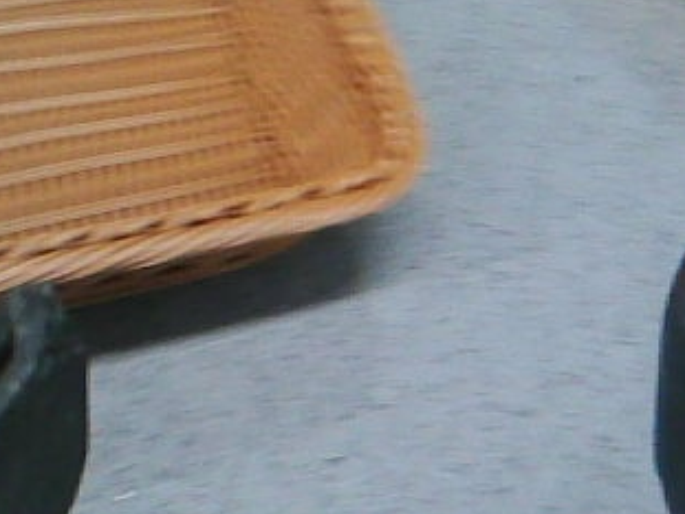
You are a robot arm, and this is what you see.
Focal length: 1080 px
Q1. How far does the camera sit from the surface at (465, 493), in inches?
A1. about 13.5 inches

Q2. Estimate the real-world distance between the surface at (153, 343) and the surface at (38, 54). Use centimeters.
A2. about 14.7 centimeters

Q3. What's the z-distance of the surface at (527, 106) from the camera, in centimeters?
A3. about 46.1 centimeters

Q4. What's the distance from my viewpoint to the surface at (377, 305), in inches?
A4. about 15.2 inches

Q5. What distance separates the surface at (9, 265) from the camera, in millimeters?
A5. about 303 millimeters

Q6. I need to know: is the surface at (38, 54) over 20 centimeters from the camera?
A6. yes

